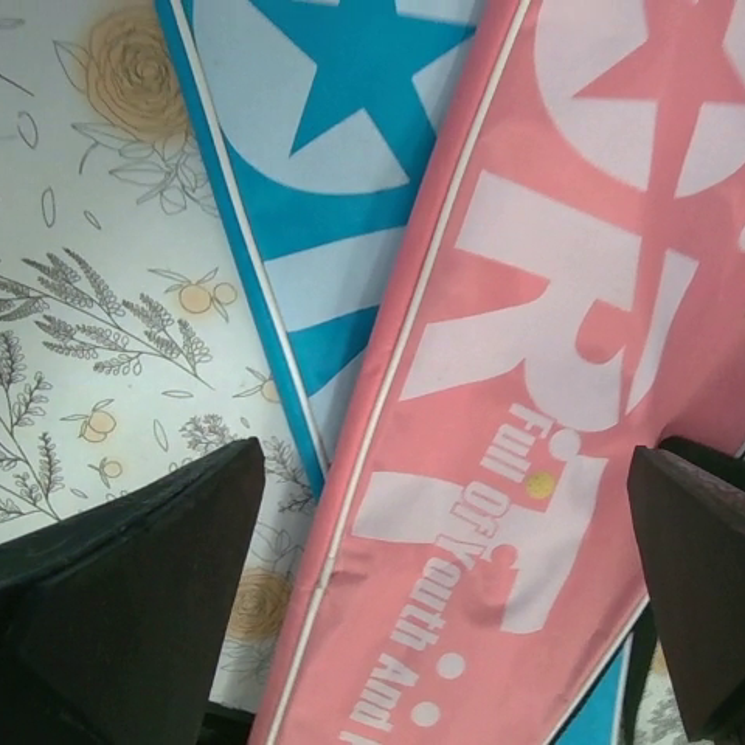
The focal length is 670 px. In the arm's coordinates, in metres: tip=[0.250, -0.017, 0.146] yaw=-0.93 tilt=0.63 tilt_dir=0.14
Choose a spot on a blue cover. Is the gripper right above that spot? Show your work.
Blue cover: at (320, 155)
Going straight down, the gripper lands at: (347, 335)
Error right in the image ≈ -0.007 m
Error up in the image ≈ 0.065 m
Image right, in the arm's axes = (cos(yaw), sin(yaw)) = (cos(-0.93), sin(-0.93)) = (0.598, -0.802)
Image up, in the arm's axes = (-sin(yaw), cos(yaw)) = (0.802, 0.598)
Move = error right × image right + error up × image up = -0.007 × (0.598, -0.802) + 0.065 × (0.802, 0.598) = (0.048, 0.044) m
Goal = tip + move = (0.250, -0.017) + (0.048, 0.044) = (0.298, 0.027) m
Distance to move = √(0.048² + 0.044²) = 0.065 m
Lined up (within 0.02 m)? 0.065 ≥ 0.02, so no
